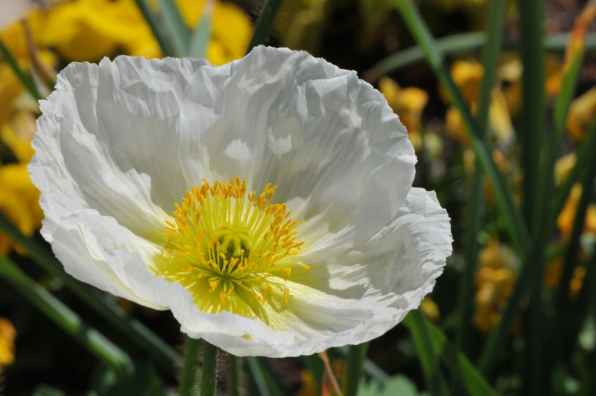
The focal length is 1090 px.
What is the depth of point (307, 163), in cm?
22.8
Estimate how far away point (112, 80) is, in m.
0.208
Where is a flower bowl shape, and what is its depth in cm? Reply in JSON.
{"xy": [241, 198], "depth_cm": 23.3}
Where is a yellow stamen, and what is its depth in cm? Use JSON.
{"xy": [230, 247], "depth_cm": 22.9}
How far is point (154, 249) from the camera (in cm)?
22.3
